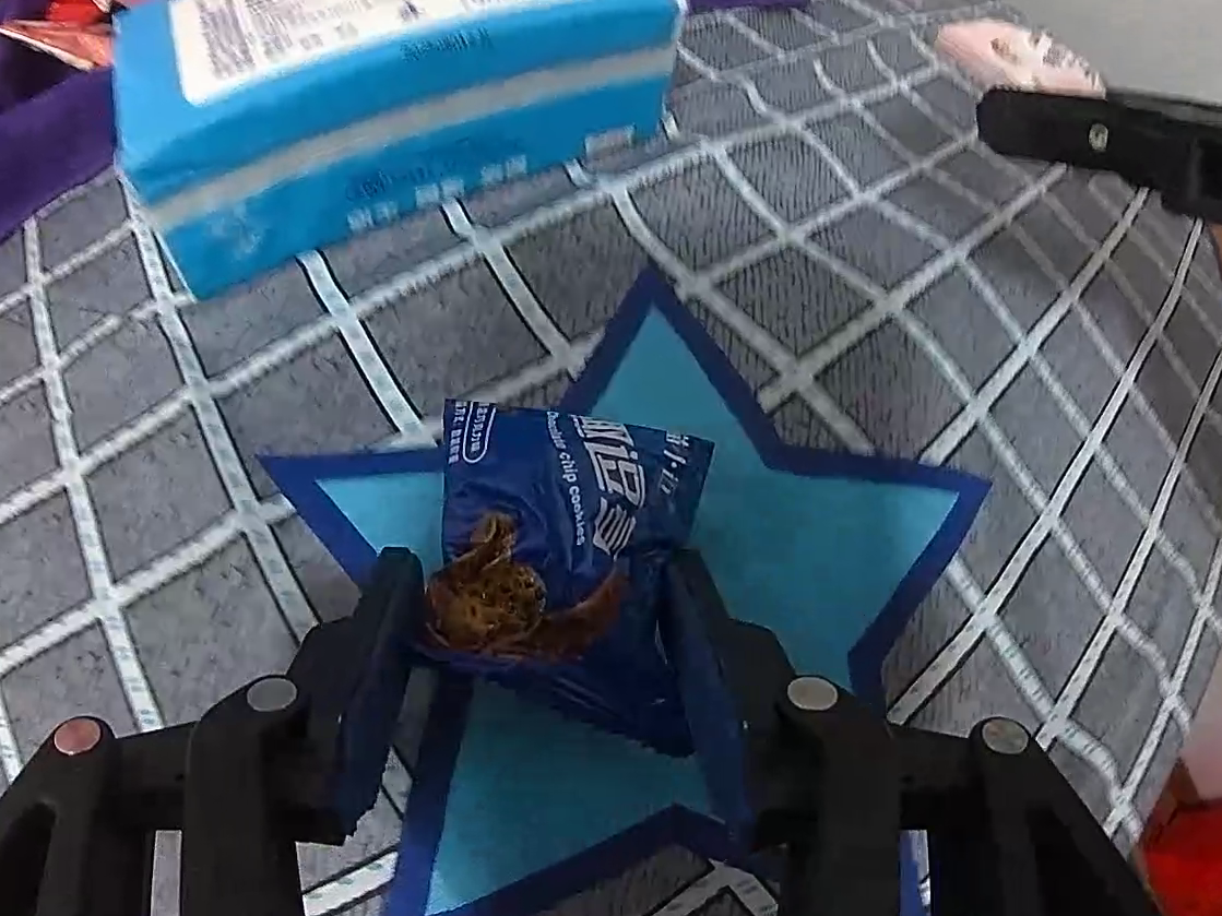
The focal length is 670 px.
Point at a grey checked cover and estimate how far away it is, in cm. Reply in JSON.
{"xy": [44, 526], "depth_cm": 13.2}
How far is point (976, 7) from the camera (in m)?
0.319
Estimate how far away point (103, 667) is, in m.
0.116
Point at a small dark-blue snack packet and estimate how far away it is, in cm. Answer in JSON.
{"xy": [565, 516], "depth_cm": 11.2}
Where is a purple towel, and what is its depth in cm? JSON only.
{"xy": [37, 132], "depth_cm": 16.9}
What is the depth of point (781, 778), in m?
0.064
